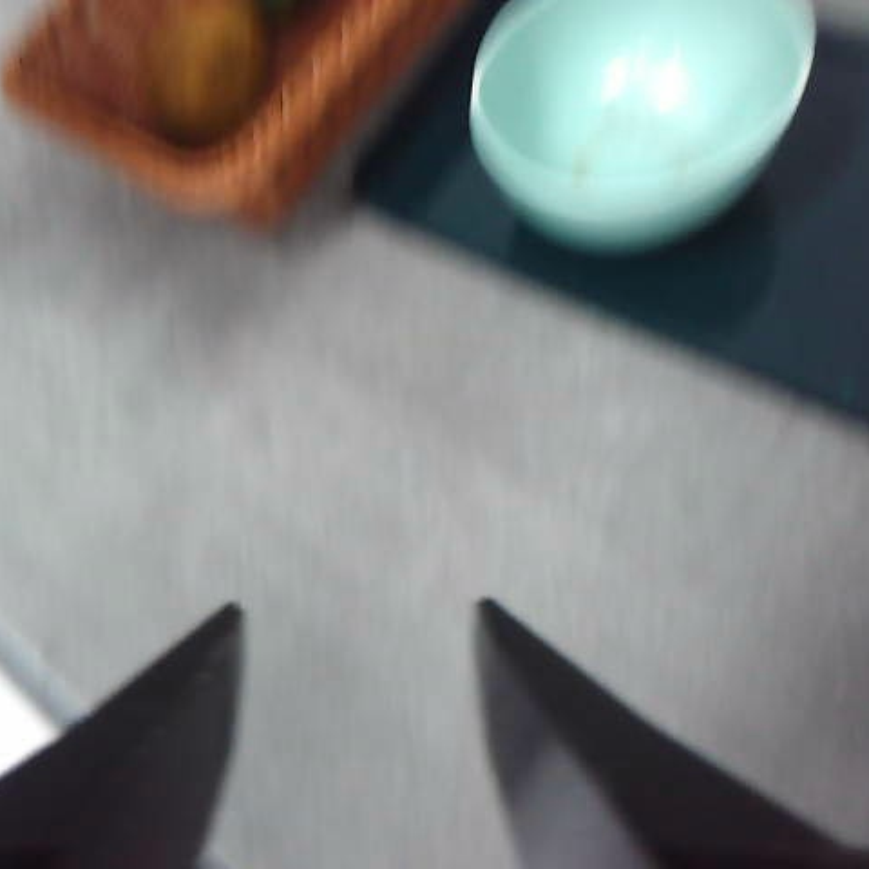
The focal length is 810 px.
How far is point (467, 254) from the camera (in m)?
0.367
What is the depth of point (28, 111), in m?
0.413
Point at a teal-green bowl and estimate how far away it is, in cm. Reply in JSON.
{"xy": [623, 118], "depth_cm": 36.6}
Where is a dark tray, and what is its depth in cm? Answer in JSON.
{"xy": [797, 290], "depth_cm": 31.3}
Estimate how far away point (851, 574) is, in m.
0.271
